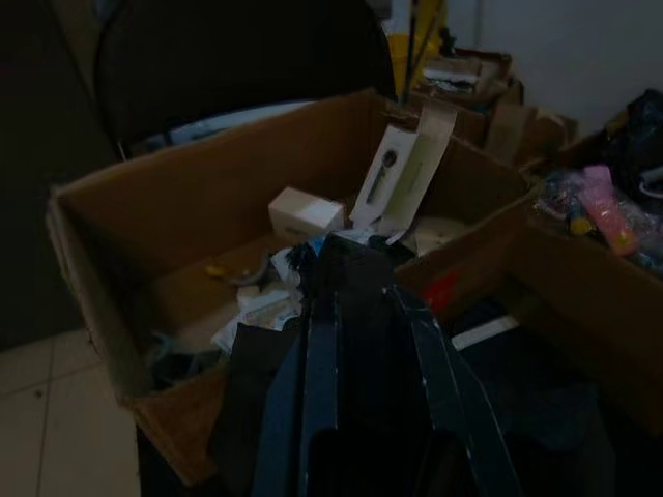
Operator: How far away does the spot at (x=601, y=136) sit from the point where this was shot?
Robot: 910 millimetres.
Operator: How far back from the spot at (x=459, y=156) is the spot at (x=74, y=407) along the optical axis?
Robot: 355 millimetres.
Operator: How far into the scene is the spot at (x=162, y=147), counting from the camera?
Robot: 545 millimetres.
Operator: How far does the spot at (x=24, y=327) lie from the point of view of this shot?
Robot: 936 millimetres.
